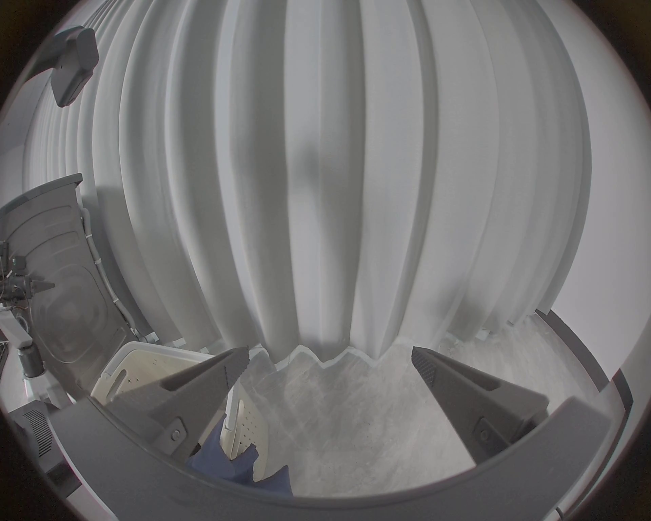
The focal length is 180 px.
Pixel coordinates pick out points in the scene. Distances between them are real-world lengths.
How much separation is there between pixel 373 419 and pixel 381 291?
0.43 metres

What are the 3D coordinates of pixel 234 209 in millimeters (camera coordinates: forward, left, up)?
(380, 215, 120)

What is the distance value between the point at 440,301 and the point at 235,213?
0.69 meters

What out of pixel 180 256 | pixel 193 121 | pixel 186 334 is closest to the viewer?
pixel 193 121

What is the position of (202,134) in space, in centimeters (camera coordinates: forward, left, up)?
(33.9, 32.0, 32.7)

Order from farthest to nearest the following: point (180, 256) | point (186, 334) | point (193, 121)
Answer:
point (186, 334) > point (180, 256) > point (193, 121)

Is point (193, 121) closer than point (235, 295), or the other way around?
point (193, 121)

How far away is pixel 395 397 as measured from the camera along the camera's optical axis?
50.4 cm

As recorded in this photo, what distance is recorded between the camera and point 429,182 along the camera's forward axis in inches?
16.13

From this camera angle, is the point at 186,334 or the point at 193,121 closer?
the point at 193,121

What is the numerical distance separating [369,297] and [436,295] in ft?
0.83

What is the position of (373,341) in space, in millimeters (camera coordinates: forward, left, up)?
(615, -176, -302)

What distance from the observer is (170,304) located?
1.713 ft

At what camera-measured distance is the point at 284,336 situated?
2.011ft

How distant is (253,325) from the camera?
2.160 feet

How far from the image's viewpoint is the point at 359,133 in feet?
1.21

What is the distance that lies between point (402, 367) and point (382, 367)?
86mm

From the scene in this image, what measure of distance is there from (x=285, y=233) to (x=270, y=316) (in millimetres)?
265

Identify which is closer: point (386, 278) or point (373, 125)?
point (373, 125)

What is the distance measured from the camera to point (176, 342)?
0.68m

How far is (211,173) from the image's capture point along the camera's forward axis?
39.7 cm

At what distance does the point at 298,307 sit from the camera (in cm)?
61.1

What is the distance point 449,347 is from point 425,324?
0.758ft
